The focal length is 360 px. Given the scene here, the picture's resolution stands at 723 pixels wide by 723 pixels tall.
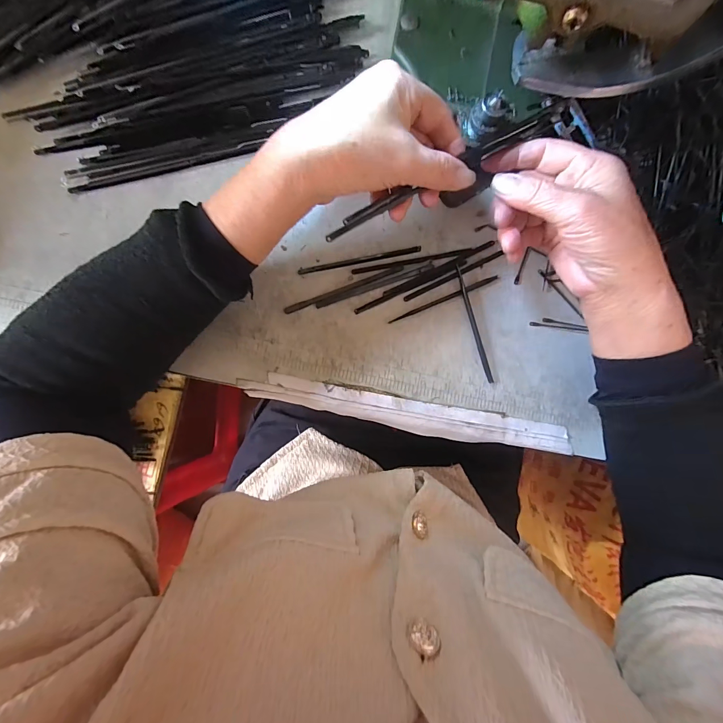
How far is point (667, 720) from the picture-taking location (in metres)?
0.18

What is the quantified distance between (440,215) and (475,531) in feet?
0.81

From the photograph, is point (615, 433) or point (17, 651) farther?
point (615, 433)

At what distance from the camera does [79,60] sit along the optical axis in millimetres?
270

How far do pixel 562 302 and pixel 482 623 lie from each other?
23.8 centimetres

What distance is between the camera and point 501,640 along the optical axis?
0.19 m

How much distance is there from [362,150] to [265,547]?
0.711 ft

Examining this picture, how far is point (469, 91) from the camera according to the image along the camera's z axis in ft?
0.90

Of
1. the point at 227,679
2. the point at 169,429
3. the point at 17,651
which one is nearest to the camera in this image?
the point at 17,651

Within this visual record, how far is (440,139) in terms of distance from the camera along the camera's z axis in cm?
23.6

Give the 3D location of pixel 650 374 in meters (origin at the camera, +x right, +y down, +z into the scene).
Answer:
(0.196, 0.009, 0.245)

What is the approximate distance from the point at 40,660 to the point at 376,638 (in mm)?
140

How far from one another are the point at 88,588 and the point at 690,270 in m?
0.44

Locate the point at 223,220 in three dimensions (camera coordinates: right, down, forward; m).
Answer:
(-0.075, -0.076, 0.195)

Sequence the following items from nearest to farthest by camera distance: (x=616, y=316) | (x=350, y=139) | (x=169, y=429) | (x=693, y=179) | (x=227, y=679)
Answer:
(x=227, y=679)
(x=350, y=139)
(x=616, y=316)
(x=693, y=179)
(x=169, y=429)

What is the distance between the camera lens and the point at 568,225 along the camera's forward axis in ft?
0.73

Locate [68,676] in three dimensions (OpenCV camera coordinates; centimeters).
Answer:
(-9.7, 10.4, 11.9)

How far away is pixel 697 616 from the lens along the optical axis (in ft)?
0.68

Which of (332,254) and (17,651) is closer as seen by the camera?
(17,651)

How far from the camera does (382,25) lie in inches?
11.78

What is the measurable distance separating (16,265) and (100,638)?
279mm

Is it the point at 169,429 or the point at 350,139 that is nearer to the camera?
the point at 350,139

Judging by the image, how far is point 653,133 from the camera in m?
0.29
